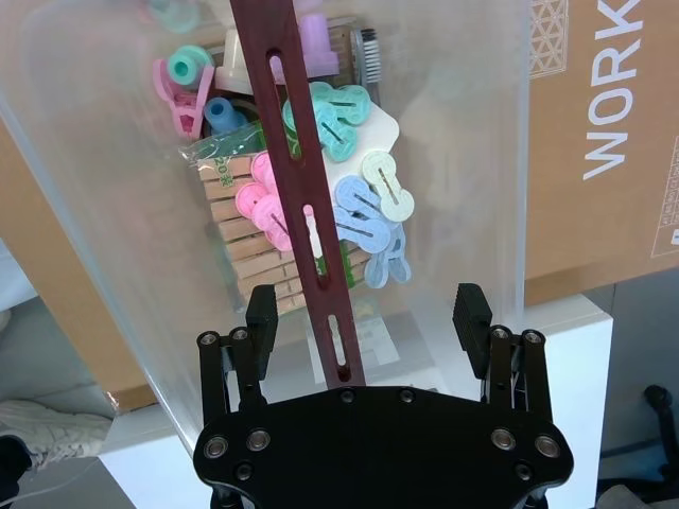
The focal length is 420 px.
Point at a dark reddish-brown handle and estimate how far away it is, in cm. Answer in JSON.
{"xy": [265, 21], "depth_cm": 12.5}
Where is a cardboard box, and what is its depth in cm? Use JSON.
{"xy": [605, 64], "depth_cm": 31.0}
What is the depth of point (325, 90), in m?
0.27
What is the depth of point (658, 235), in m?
0.40
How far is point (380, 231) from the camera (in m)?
0.30
